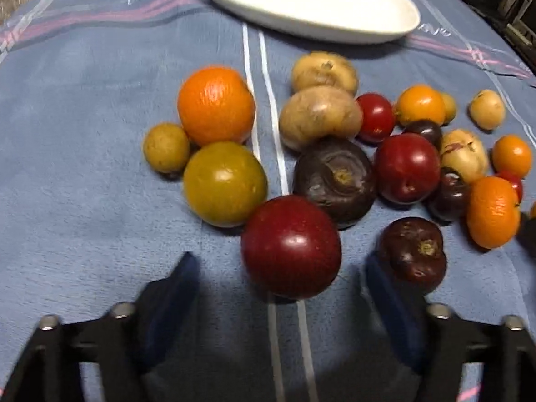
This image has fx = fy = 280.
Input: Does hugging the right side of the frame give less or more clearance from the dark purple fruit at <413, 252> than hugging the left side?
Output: less
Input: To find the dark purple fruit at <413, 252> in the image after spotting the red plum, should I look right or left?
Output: right
